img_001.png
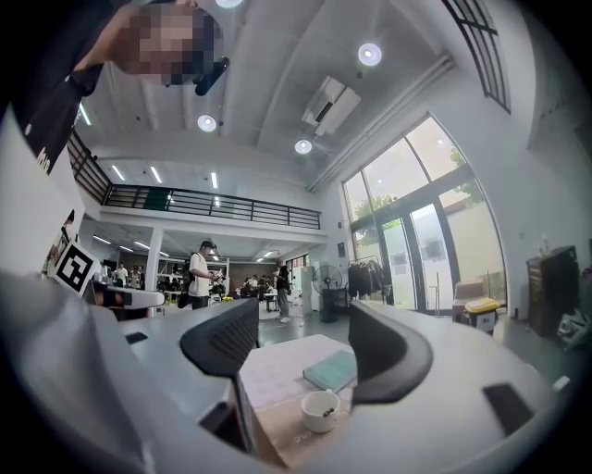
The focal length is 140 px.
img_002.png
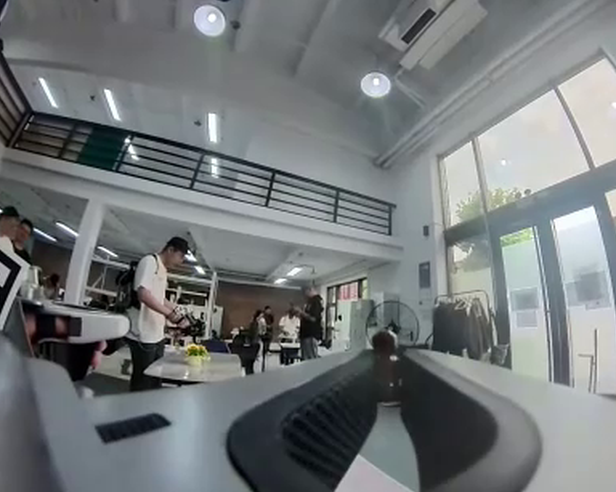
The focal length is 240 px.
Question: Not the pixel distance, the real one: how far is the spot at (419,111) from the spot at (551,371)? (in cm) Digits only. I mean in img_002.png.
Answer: 540

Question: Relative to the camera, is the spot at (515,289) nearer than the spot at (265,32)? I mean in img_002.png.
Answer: yes

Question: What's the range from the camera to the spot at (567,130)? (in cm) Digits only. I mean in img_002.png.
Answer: 171

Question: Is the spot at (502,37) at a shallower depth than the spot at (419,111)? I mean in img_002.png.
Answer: yes

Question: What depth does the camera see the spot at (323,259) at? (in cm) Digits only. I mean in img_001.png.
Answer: 505

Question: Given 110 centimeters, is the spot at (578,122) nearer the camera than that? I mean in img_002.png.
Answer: no

